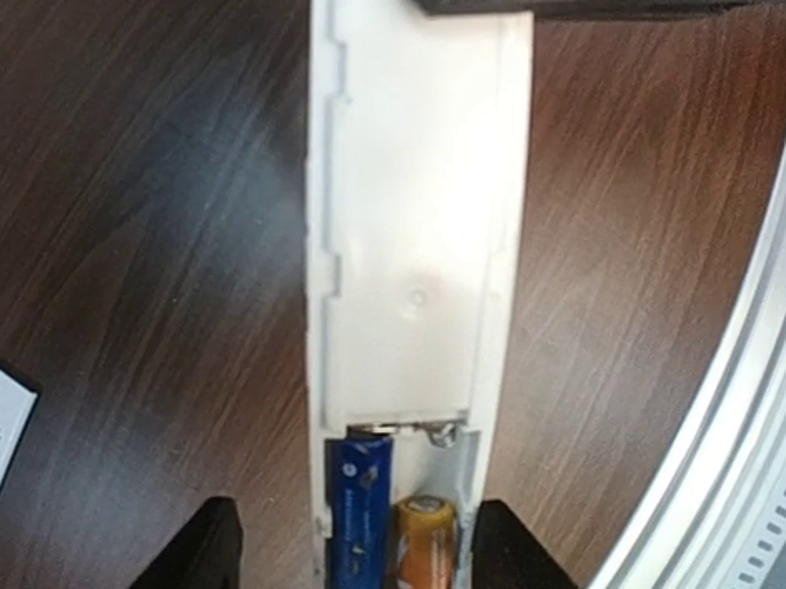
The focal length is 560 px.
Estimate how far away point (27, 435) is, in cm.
21.2
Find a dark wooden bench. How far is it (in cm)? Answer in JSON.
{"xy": [52, 153], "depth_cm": 22.4}
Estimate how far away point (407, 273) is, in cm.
7.4
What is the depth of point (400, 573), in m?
0.089
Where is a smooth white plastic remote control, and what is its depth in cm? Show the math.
Position in the image: (410, 237)
Endpoints: (307, 214), (522, 218)
Size in pixels = √((522 - 307)² + (218 - 214)²) = 215 px
Physical size ≈ 2.9 cm
Depth = focal length × physical size / size in pixels = 560 × 2.9 / 215 = 7.6 cm
